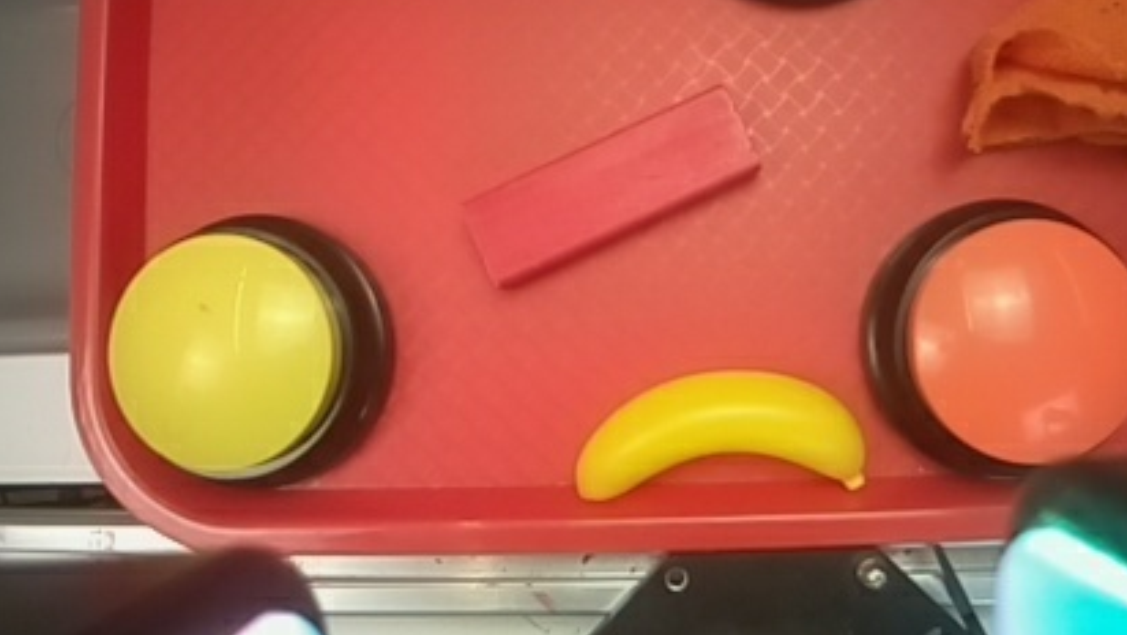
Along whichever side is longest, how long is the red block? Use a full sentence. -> In the real world, the longest dimension of the red block is about 9.0 cm.
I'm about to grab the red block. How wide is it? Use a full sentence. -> The red block is approximately 2.9 cm in width.
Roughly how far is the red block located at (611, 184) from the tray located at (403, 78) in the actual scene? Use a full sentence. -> Between the red block and the tray, the distance is 7.9 cm.
